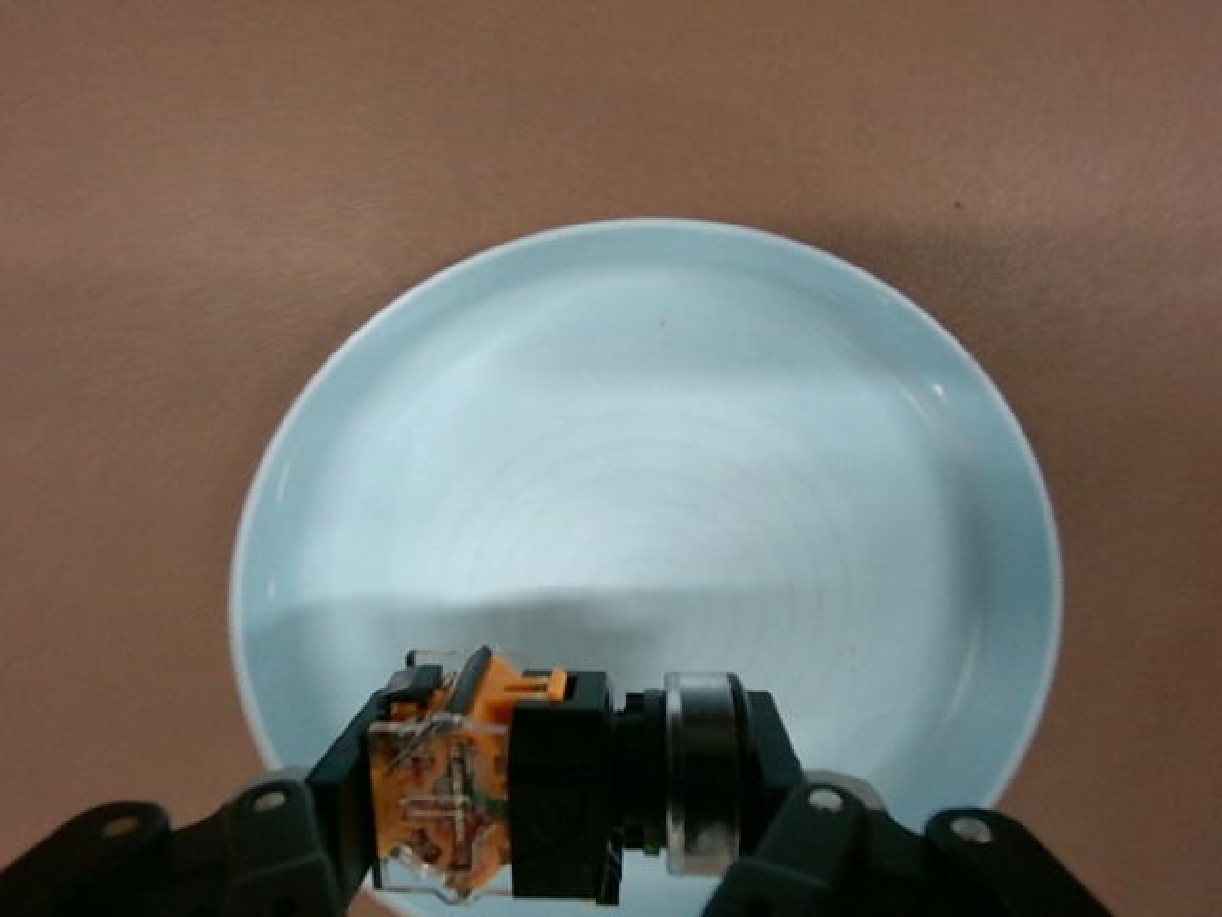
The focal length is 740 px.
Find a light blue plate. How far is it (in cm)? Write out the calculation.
Pixel: (642, 449)
Edge pixels: (258, 471), (1054, 547)
Span in pixels = sqrt((1054 - 258)^2 + (547 - 471)^2) = 800 px
Real span: about 17.3 cm
Depth = focal length * real span / span in pixels = 740 * 17.3 / 800 = 16.0 cm
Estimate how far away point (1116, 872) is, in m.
0.21
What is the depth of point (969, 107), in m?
0.16
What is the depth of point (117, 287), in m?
0.17
